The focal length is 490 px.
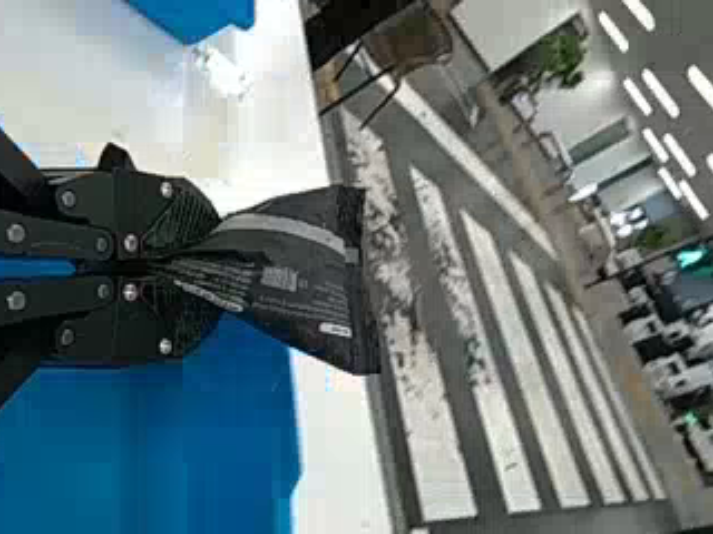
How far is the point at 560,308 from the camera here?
521.2 centimetres

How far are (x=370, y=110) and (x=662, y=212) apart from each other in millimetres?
5354

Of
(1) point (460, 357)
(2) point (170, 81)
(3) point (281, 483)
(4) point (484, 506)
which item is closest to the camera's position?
(3) point (281, 483)

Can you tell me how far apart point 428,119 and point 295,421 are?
457.1 cm

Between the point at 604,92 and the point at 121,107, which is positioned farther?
the point at 604,92

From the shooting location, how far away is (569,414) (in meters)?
3.652

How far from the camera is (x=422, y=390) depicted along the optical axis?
2106 mm

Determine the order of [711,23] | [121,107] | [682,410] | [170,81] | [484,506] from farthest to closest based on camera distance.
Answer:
[682,410] > [711,23] > [484,506] > [170,81] > [121,107]

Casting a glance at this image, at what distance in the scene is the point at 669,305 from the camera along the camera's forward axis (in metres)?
6.491

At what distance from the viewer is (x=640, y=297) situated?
21.877 feet

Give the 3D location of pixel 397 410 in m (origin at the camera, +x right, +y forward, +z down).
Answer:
(0.163, 1.893, 0.564)

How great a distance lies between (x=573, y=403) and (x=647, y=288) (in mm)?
3722

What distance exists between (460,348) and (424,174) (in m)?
1.499

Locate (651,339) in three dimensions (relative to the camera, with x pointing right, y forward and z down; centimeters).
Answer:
(408.9, 649.5, 100.6)

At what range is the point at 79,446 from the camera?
25.9cm

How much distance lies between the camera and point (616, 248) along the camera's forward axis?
22.527ft

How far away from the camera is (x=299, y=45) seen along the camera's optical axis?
769 mm

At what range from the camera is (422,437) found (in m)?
1.934

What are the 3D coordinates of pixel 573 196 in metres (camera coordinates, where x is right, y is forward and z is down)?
(3.258, 7.096, -1.052)

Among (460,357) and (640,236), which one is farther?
(640,236)

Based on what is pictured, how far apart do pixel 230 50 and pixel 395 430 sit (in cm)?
154.5

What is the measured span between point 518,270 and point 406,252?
87.35 inches

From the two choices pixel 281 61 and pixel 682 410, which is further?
pixel 682 410
